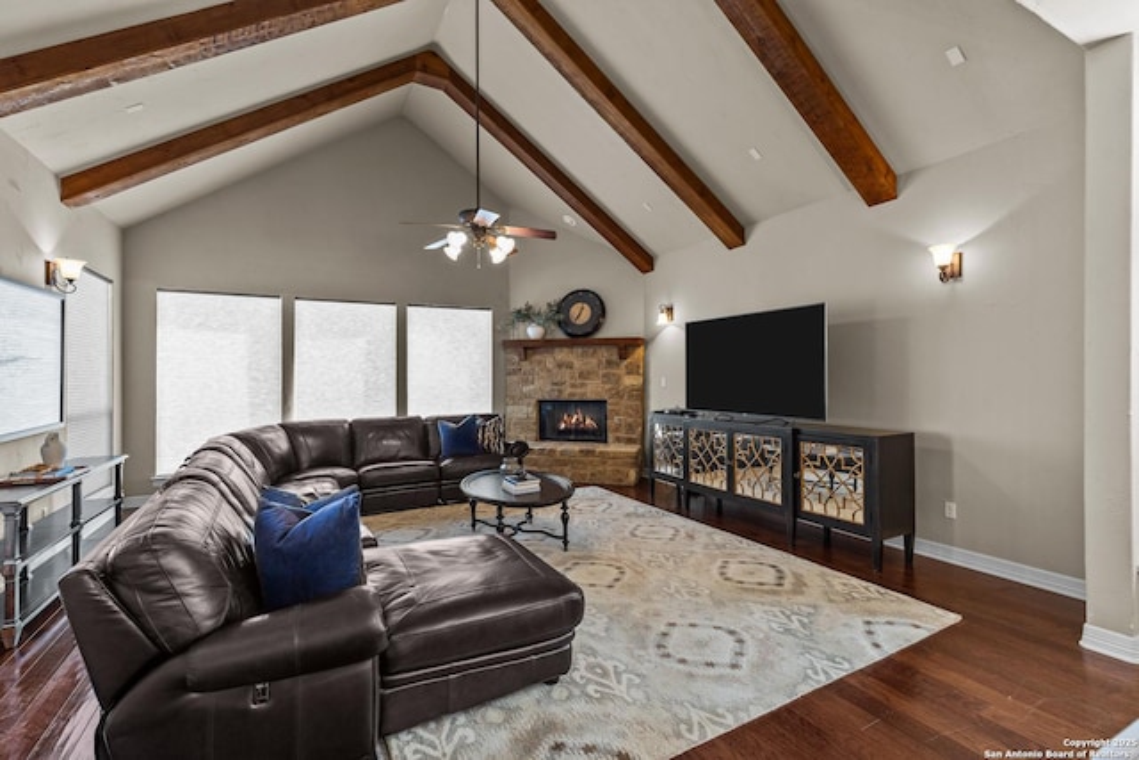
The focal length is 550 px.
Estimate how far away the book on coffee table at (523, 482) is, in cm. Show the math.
Opposite edges: (501, 485), (540, 481)
True span ~ 29.6 cm
Span in pixels = sqrt((540 - 501)**2 + (485 - 481)**2) = 39 px
Distance from the camera = focal length * true span / span in pixels = 550 * 29.6 / 39 = 417.4 cm
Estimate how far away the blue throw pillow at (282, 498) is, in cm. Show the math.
Opposite edges: (261, 492), (305, 502)
True span ~ 21.2 cm
Span in pixels = sqrt((305 - 261)**2 + (502 - 492)**2) = 45 px
Distance from the camera = focal length * true span / span in pixels = 550 * 21.2 / 45 = 259.1 cm
